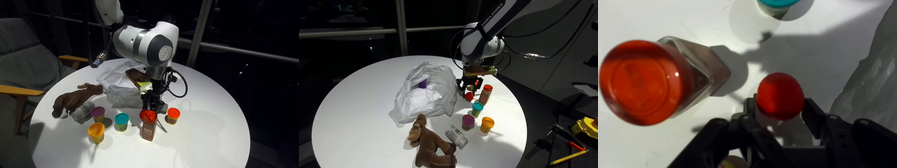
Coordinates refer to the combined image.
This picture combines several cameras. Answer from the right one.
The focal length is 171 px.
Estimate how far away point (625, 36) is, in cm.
19.1
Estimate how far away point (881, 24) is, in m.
0.167
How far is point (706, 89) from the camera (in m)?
0.110
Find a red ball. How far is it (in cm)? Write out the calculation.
Pixel: (780, 95)
Edge pixels: (757, 90), (803, 102)
Apparent size = √((803 − 757)² + (102 − 90)²) = 48 px
Real size ≈ 4.1 cm
Distance from the camera = focal length × real size ÷ apparent size = 171 × 4.1 ÷ 48 = 14.6 cm
